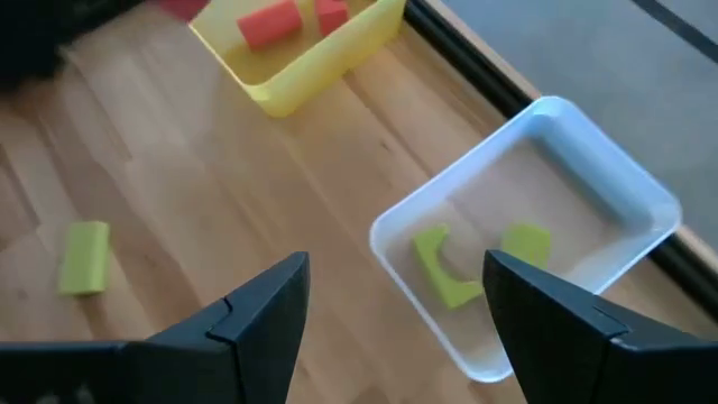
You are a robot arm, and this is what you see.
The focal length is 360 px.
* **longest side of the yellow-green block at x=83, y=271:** 0.06 meters.
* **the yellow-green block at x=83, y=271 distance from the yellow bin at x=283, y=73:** 0.24 meters.
